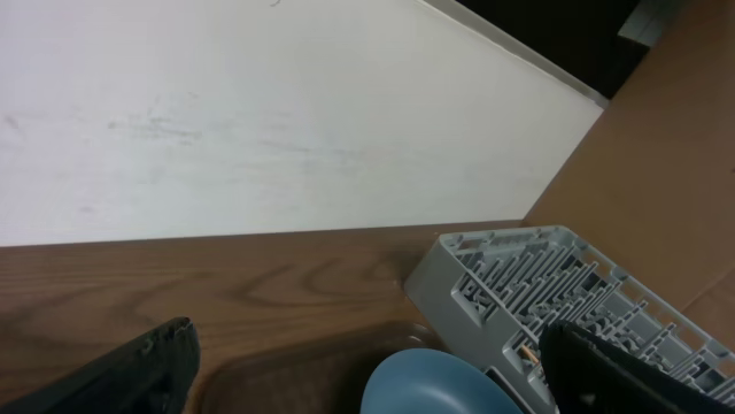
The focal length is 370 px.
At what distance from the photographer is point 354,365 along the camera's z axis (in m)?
0.419

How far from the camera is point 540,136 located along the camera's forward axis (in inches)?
33.40

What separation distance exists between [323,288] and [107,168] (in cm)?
28.4

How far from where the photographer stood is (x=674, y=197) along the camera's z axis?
2.735ft

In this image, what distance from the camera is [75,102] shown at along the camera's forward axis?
1.098 feet

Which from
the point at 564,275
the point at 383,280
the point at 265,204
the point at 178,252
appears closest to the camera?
the point at 178,252

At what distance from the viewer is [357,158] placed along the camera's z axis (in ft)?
1.875

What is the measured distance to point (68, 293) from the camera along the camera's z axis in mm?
351

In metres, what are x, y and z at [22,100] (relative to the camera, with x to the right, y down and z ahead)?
(-0.295, -0.090, 0.313)

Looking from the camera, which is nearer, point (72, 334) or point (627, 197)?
point (72, 334)

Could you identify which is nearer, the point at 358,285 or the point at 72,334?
the point at 72,334

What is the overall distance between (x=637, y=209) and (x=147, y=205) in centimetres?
100.8

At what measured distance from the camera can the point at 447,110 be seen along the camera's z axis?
62.2cm

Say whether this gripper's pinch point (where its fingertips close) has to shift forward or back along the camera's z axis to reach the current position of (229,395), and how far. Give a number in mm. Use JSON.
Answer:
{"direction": "forward", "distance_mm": 237}

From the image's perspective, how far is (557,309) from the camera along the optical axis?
2.226ft

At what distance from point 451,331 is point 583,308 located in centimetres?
36.4

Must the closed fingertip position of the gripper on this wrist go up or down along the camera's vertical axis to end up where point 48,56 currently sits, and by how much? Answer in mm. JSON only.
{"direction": "up", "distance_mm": 158}

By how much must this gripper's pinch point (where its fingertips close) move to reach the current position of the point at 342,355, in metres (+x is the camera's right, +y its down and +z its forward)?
(-0.031, 0.135, 0.328)

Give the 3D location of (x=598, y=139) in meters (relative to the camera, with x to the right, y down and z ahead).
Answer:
(0.585, -0.172, 0.948)

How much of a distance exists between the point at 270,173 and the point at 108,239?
201 millimetres

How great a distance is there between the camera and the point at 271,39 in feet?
1.313

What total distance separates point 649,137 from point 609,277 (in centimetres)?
36.0

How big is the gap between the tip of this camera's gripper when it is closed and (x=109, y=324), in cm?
35.2

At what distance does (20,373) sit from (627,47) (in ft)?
3.931

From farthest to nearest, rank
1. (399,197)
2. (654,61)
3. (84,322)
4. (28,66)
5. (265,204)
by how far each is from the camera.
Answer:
(654,61)
(399,197)
(265,204)
(84,322)
(28,66)

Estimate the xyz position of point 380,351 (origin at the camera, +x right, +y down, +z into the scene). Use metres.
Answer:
(0.012, 0.174, 0.451)

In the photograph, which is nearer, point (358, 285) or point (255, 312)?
point (255, 312)
